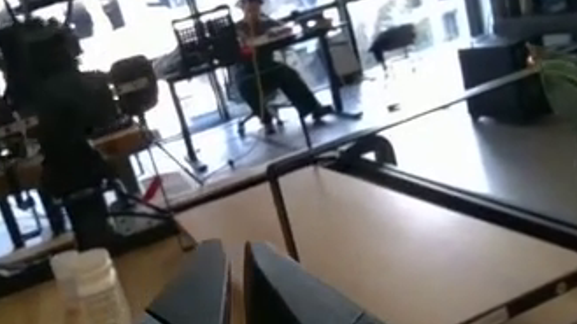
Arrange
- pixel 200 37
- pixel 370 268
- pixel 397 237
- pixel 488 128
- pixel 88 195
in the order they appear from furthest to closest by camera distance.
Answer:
1. pixel 200 37
2. pixel 488 128
3. pixel 88 195
4. pixel 397 237
5. pixel 370 268

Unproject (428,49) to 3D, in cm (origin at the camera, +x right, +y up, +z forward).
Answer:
(98.0, 80.1, 434.6)

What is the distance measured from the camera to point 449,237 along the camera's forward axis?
1.467 ft

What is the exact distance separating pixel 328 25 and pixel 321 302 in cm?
420.3

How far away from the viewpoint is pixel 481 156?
125.55 inches

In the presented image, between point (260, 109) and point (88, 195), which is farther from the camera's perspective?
point (260, 109)

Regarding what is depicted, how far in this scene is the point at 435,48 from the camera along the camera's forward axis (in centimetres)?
435.7

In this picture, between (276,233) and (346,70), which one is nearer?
(276,233)

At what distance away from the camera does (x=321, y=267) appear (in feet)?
1.487

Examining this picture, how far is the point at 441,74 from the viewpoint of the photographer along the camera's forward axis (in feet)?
13.160

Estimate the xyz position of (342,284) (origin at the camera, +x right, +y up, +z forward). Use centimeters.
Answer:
(3.7, -8.8, 41.9)

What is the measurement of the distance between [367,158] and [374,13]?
3.608 metres

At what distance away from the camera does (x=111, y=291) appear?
19.67 inches

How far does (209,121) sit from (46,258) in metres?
3.301

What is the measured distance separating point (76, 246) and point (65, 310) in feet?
0.473

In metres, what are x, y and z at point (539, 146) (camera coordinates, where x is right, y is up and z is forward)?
(1.241, 0.076, 3.123)

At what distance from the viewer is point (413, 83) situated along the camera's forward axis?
13.126 feet

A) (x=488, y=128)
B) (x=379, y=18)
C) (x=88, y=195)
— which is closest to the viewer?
(x=88, y=195)

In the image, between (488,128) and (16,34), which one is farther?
(488,128)

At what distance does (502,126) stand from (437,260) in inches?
132.70

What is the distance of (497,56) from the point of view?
3645 millimetres

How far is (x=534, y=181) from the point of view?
2.732 meters

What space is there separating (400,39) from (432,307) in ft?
13.436
